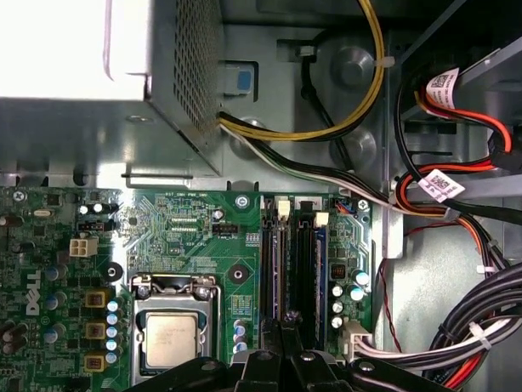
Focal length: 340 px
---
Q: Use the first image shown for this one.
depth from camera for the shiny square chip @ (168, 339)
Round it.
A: 19 centimeters
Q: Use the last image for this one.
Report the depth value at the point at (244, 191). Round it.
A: 20 centimeters
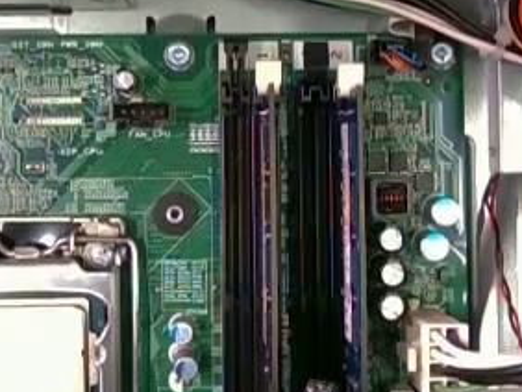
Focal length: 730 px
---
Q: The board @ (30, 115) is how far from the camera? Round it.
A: 20 centimeters
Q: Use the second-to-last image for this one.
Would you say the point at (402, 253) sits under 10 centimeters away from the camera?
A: no
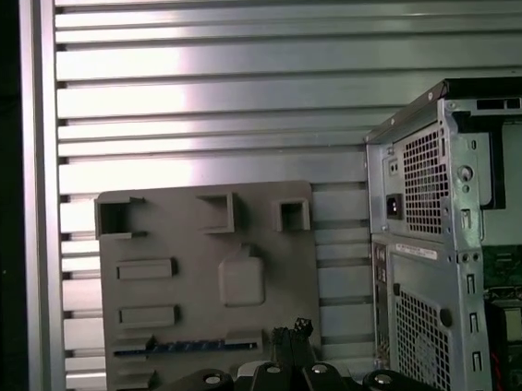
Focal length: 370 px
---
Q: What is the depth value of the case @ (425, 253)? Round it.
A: 25 centimeters
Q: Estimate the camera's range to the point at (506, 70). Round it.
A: 39 centimeters
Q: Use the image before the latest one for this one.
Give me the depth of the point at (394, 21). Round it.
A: 20 centimeters
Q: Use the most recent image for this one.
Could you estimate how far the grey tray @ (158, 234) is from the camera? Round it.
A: 37 centimeters
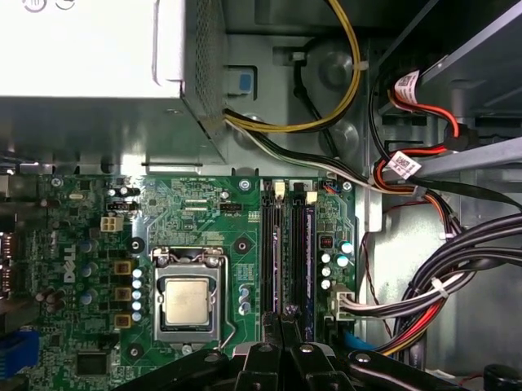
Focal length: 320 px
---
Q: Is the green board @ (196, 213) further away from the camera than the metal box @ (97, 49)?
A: yes
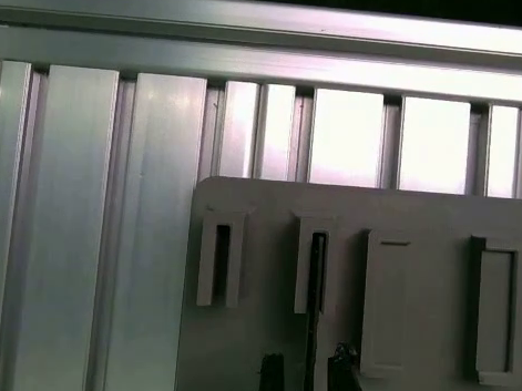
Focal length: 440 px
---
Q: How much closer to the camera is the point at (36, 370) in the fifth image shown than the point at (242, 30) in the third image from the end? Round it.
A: 20 centimeters
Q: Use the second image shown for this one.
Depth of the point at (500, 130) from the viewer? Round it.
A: 21 centimeters
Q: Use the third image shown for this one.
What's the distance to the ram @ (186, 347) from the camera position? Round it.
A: 35 centimeters
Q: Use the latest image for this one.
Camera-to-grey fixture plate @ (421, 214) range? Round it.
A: 18 centimeters
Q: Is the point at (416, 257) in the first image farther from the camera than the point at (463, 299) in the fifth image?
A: yes
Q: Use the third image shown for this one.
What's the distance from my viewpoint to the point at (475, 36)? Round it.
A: 39 centimeters
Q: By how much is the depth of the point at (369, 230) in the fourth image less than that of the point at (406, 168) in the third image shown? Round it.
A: 7 centimeters
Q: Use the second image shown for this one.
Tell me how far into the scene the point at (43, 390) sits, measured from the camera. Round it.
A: 20 centimeters
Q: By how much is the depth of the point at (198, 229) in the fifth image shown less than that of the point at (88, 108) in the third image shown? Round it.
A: 20 centimeters
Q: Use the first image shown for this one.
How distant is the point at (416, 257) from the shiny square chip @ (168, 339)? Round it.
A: 17 centimeters
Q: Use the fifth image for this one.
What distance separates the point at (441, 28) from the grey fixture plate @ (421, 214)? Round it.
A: 8 centimeters
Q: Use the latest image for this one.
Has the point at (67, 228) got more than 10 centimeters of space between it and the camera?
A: yes
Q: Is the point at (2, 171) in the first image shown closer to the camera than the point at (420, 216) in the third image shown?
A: yes
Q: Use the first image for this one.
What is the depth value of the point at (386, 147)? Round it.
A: 21 centimeters
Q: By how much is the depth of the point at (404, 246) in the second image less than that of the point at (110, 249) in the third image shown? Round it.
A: 17 centimeters
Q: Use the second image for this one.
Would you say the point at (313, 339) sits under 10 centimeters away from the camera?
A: no
